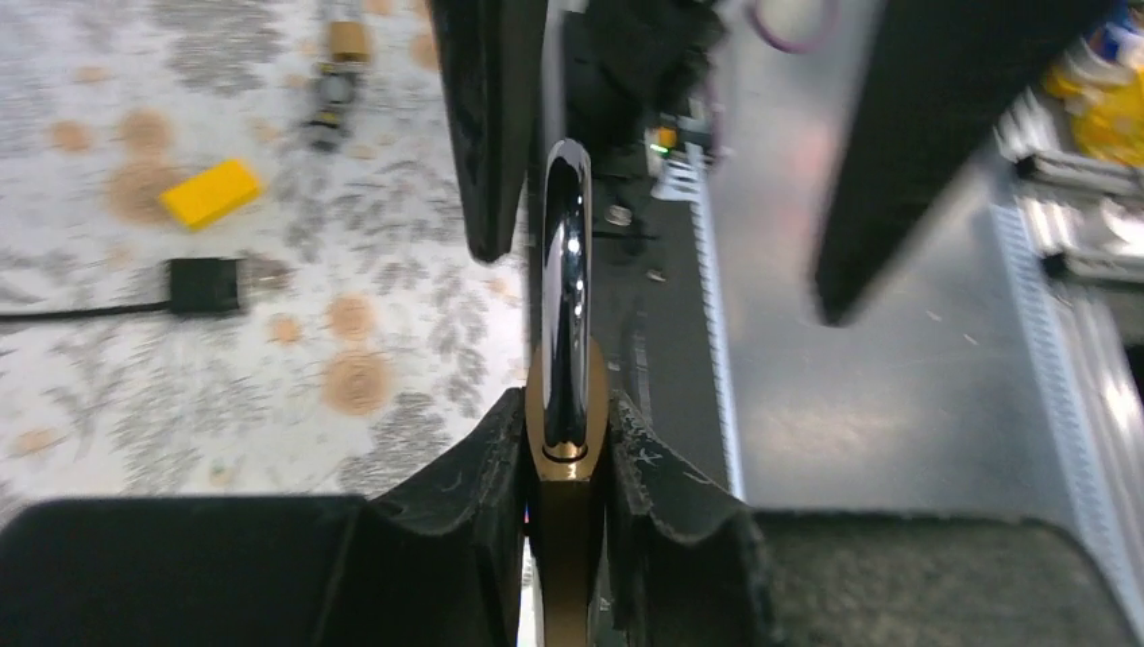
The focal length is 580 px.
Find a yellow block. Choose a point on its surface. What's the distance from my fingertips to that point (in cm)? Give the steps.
Where the fingertips would meet: at (566, 402), depth ~ 14.9 cm
Yellow block: at (220, 189), depth ~ 35.3 cm
Ahead = object depth - fingertip depth = 35.3 - 14.9 = 20.4 cm
Right of the fingertips ~ -21.5 cm
Down from the fingertips ~ -10.5 cm
Straight-line distance = sqrt(ahead**2 + right**2 + down**2) = sqrt(20.4**2 + (-21.5)**2 + (-10.5)**2) = 31.4 cm
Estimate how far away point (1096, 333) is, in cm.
58.0
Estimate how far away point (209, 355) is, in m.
0.337
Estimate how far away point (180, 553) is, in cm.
3.3
